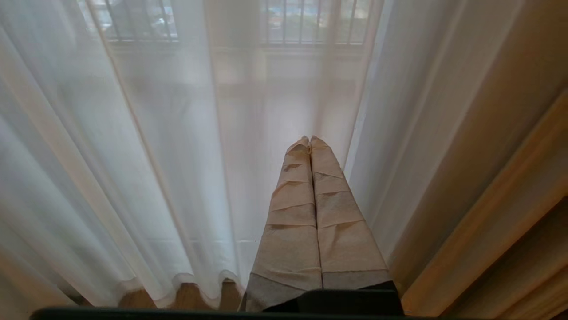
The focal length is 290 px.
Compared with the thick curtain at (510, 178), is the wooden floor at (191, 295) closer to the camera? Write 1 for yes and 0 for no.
0
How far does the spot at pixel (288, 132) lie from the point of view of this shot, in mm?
628 millimetres
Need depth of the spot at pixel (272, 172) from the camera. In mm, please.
705 millimetres
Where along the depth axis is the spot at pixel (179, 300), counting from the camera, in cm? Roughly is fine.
110 centimetres
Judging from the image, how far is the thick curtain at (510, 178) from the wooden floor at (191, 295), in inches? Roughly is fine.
43 inches
